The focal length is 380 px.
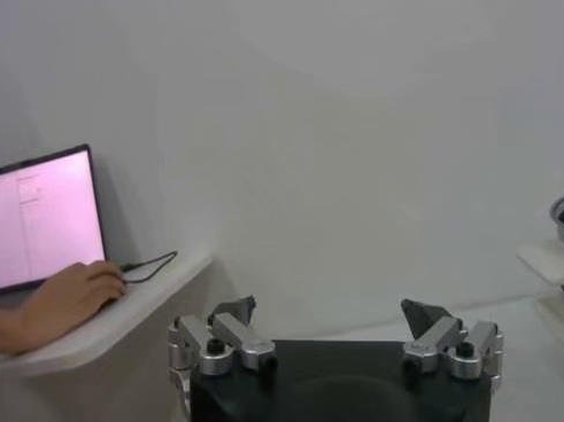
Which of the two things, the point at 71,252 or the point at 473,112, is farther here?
the point at 71,252

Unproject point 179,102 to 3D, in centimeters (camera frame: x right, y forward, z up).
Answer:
(-18.0, 69.0, 19.3)

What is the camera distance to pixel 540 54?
0.545m

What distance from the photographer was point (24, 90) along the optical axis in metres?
0.757

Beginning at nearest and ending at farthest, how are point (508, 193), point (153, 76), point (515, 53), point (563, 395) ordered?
point (563, 395), point (515, 53), point (508, 193), point (153, 76)

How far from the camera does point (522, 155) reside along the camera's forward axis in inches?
22.83

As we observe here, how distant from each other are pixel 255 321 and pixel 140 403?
33.0cm

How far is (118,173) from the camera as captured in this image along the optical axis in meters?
0.745

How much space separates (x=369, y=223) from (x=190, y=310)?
391 mm

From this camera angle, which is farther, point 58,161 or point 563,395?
point 58,161

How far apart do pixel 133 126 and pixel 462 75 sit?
579 millimetres

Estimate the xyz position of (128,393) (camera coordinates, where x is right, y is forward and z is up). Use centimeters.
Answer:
(-32.6, 82.9, -39.0)

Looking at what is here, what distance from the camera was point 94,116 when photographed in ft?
2.410

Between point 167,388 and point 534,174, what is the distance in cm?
81.3

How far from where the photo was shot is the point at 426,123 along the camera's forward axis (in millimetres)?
602

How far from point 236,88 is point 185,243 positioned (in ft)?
0.991

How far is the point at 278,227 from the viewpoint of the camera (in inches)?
27.21

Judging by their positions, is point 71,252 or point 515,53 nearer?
point 515,53

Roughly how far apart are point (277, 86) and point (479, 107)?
13.13 inches

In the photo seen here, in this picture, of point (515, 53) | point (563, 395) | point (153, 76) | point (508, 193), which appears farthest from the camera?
point (153, 76)

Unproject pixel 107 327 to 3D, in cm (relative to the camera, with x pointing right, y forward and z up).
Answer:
(-20.4, 46.1, -13.7)

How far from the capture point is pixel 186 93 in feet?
2.245

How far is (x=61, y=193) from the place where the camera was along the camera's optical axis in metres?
0.737
